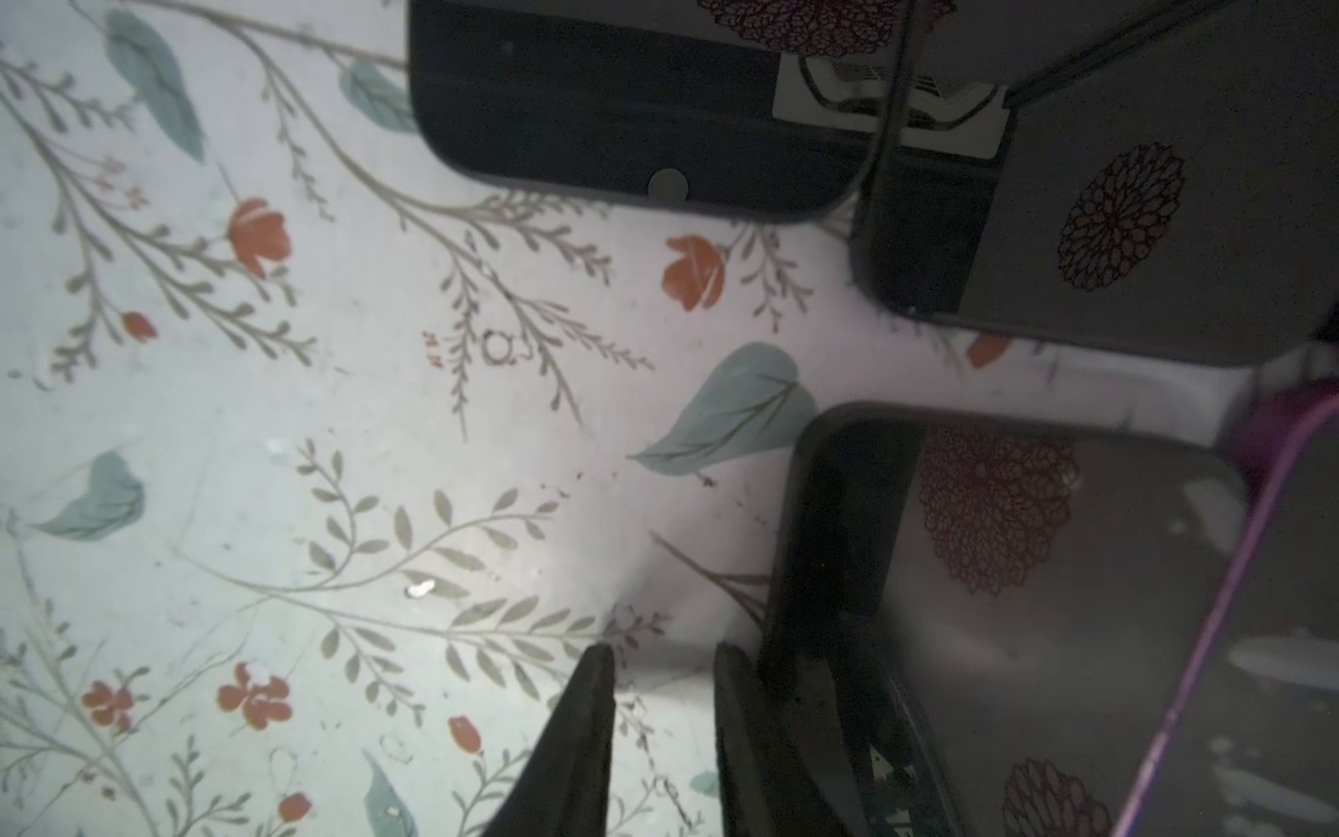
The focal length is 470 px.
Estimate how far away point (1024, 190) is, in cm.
7.0
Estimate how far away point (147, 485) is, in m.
0.095
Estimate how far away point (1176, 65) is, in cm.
6.5
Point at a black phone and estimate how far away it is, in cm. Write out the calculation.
Location: (708, 106)
Edge pixels: (413, 109), (882, 109)
Apparent span = 882 - 413 = 469 px
Actual span ~ 7.1 cm
Depth = focal length * actual span / apparent span = 470 * 7.1 / 469 = 7.1 cm
